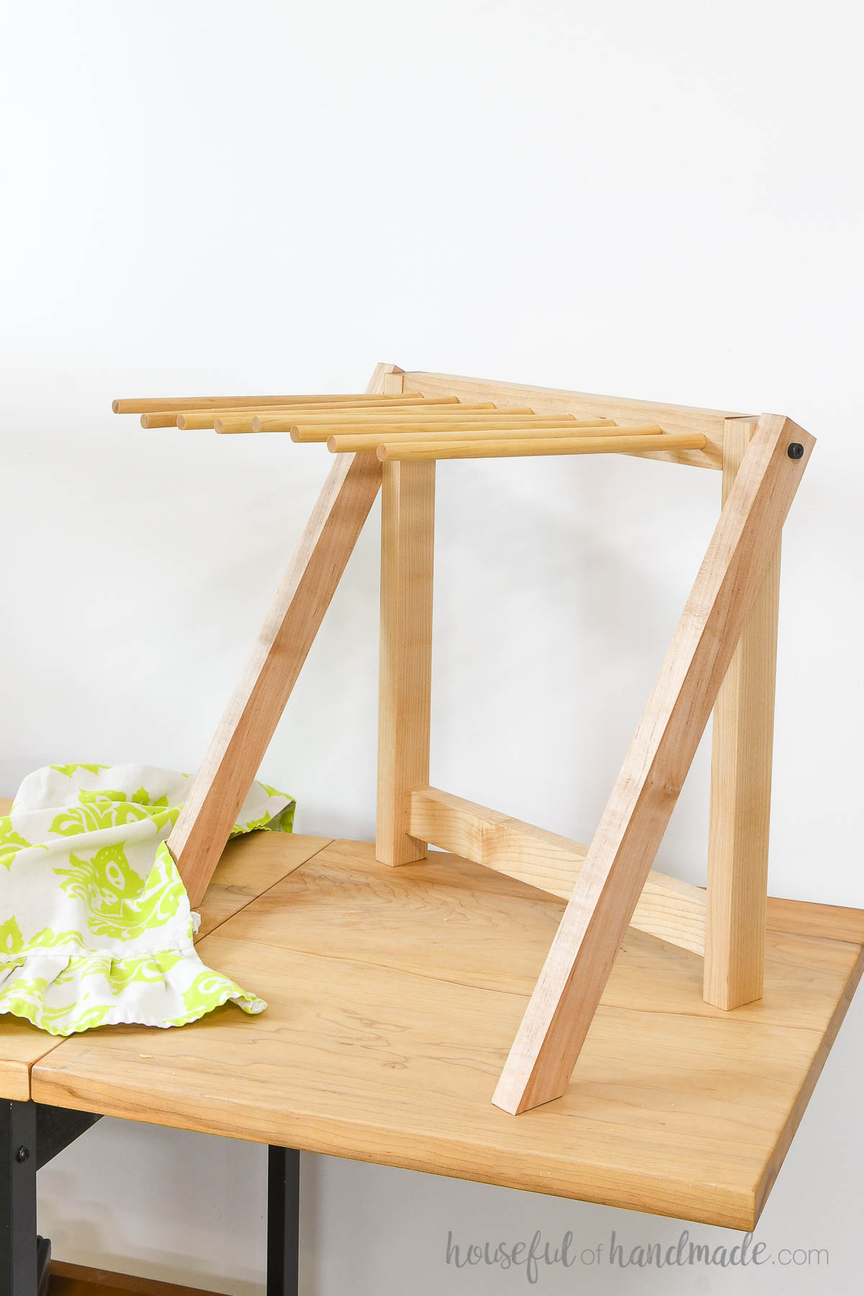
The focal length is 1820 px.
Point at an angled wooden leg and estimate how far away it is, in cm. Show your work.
Pixel: (653, 767)
Edges: (518, 1109), (788, 420)
Size in pixels = sqrt((788 - 518)^2 + (1109 - 420)^2) = 740 px
Actual size: about 40.8 cm
Distance = focal length * actual size / size in pixels = 1820 * 40.8 / 740 = 100.3 cm
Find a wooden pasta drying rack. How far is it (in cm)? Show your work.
Pixel: (664, 733)
Edges: (368, 390), (726, 1007)
Size in pixels = sqrt((726 - 368)^2 + (1007 - 390)^2) = 713 px
Actual size: about 42.3 cm
Distance = focal length * actual size / size in pixels = 1820 * 42.3 / 713 = 108.0 cm
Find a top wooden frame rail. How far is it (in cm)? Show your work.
Pixel: (592, 411)
Edges: (403, 372), (753, 418)
Size in pixels = sqrt((753 - 403)^2 + (418 - 372)^2) = 353 px
Actual size: about 21.4 cm
Distance = focal length * actual size / size in pixels = 1820 * 21.4 / 353 = 110.3 cm
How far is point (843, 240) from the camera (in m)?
1.264
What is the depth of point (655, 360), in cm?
132.8
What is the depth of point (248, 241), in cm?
143.1
